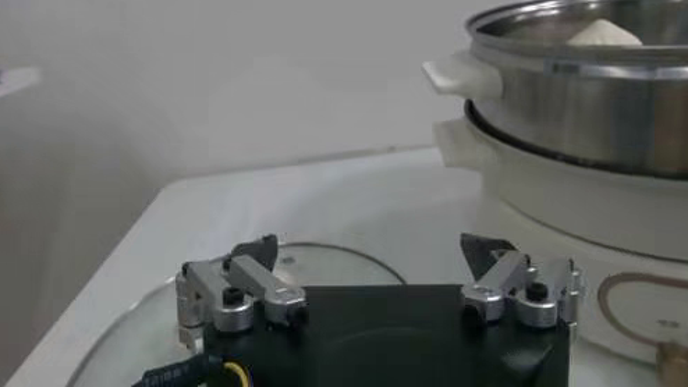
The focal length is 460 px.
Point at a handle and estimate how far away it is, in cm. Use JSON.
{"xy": [461, 77], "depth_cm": 31.8}
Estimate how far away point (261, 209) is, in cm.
58.1
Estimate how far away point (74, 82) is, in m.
0.67
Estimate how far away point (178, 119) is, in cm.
68.9
